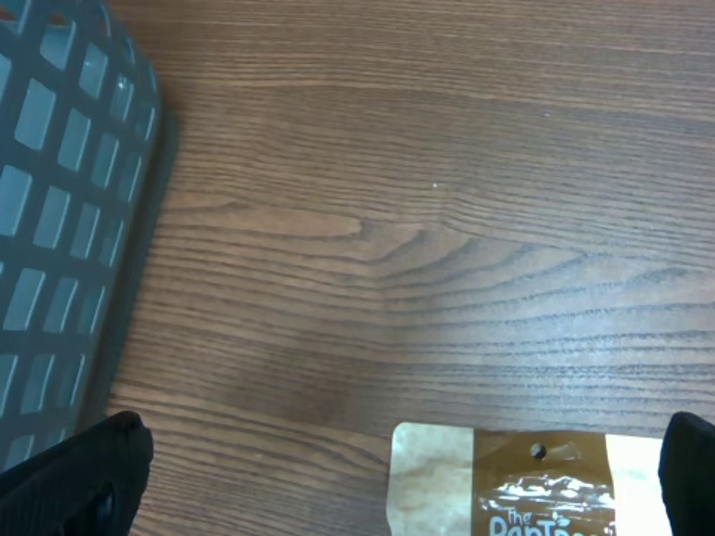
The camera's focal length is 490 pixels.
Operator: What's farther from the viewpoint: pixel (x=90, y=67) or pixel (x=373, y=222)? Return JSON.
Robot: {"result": "pixel (x=373, y=222)"}
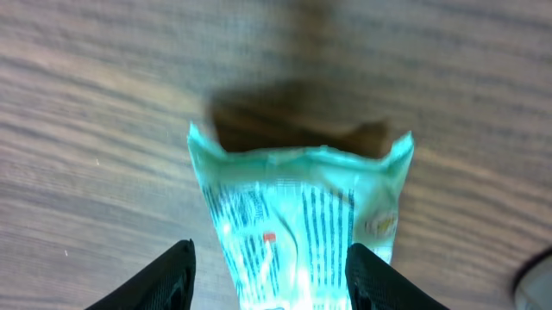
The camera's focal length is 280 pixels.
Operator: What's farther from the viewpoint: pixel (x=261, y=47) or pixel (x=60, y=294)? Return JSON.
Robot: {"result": "pixel (x=60, y=294)"}
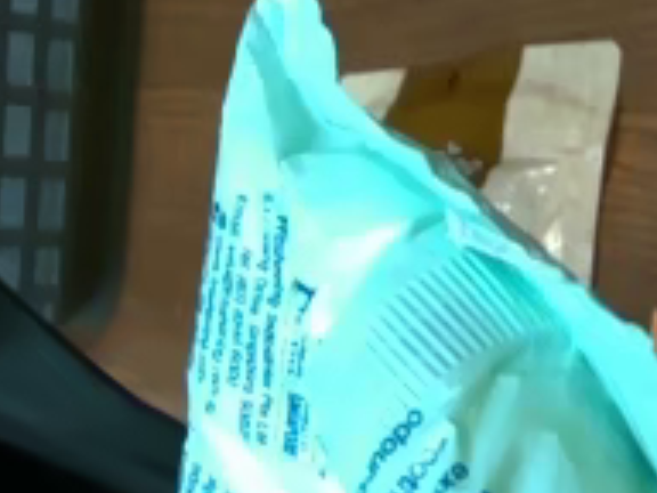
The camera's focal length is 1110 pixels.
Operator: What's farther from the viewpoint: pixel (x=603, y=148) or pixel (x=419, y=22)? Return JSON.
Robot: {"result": "pixel (x=419, y=22)"}
